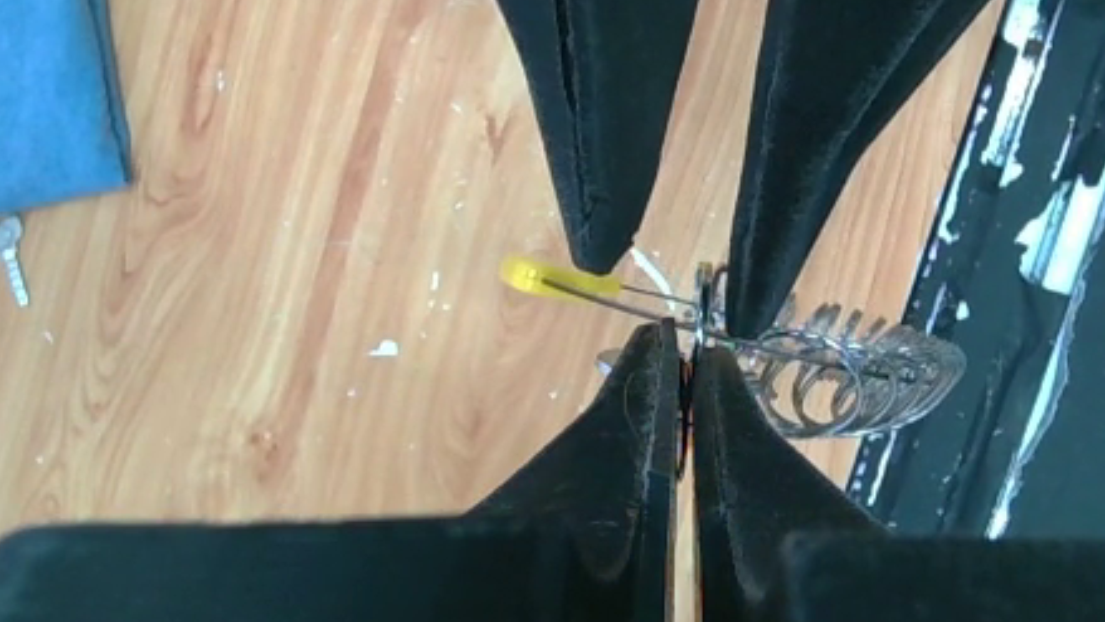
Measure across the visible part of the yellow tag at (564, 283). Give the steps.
True span ≈ 5.5 cm
Endpoints: (503, 270), (616, 295)
Span in the image = √((616 - 503)² + (295 - 270)²) = 116 px
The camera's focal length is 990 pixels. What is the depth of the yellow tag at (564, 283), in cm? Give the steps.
Depth = focal length · true span / span in the image = 990 · 5.5 / 116 = 46.9 cm
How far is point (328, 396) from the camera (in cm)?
48.2
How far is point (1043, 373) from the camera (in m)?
0.419
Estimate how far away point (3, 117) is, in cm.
49.5
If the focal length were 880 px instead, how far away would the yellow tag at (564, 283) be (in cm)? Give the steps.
Depth = focal length · true span / span in the image = 880 · 5.5 / 116 = 41.7 cm
